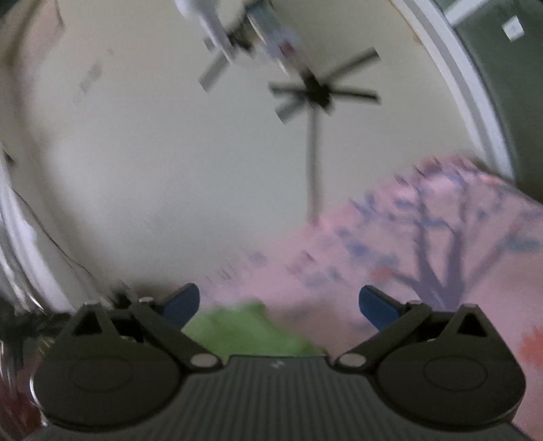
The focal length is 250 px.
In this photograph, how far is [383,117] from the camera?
42.4 cm

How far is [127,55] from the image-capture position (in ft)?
1.59

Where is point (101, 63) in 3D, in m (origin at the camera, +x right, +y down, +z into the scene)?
(-0.543, -0.493, 0.501)

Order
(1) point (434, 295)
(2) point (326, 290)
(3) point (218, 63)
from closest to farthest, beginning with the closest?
(1) point (434, 295) < (2) point (326, 290) < (3) point (218, 63)

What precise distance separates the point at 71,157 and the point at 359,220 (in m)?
0.96

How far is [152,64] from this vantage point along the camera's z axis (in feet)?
1.60

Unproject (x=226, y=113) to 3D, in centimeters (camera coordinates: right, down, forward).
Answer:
(-11.4, -24.1, 49.8)

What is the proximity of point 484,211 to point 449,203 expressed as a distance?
78 mm

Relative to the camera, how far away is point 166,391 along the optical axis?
41 millimetres

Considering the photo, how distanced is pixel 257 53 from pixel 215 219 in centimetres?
39.7

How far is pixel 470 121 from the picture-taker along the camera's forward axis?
0.35 metres

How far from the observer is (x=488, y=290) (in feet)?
0.45

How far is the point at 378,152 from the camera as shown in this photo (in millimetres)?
451

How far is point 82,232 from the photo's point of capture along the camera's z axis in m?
0.78

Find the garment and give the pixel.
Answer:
(251, 329)

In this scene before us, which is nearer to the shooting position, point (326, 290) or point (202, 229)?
point (326, 290)

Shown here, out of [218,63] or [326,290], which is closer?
[326,290]

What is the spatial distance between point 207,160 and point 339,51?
0.37 m
